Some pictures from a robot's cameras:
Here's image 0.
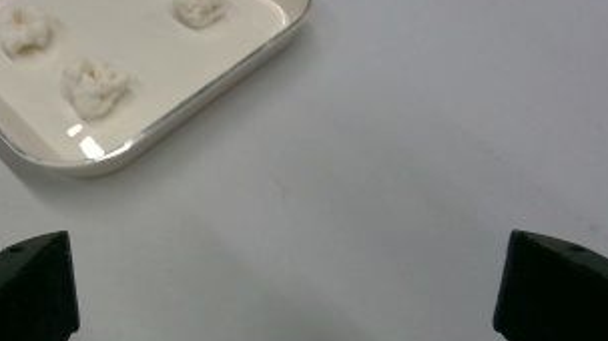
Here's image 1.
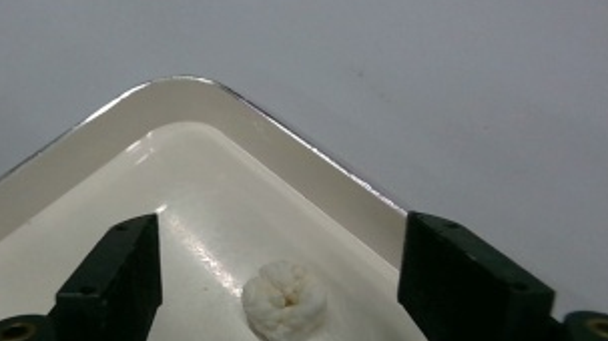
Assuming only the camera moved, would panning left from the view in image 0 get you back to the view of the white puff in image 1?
yes

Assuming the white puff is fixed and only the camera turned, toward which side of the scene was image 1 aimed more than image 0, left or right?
left

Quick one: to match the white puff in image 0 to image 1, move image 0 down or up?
down

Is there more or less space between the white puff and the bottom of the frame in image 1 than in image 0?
less

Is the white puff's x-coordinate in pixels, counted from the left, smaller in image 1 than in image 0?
no

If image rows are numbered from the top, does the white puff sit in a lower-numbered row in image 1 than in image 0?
no

